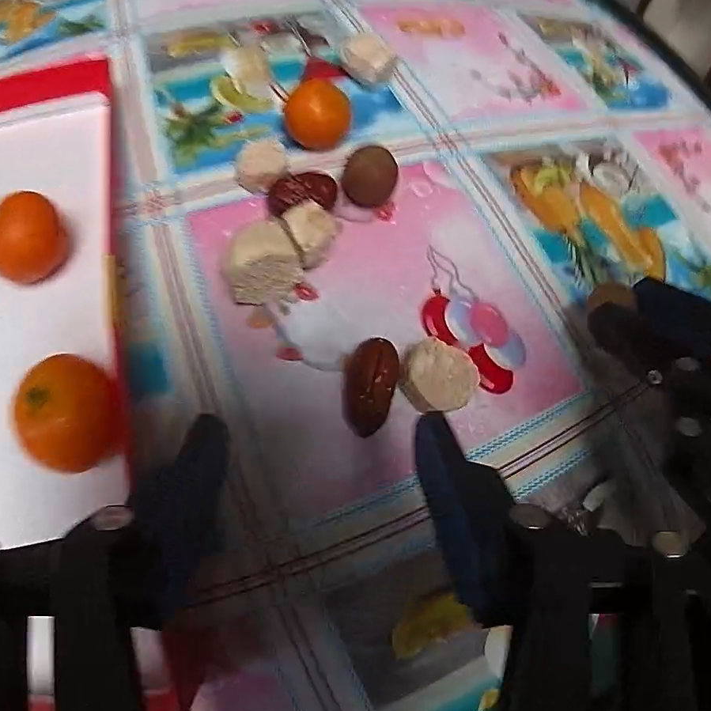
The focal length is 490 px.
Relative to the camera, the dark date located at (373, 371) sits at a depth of 15.2 centimeters.
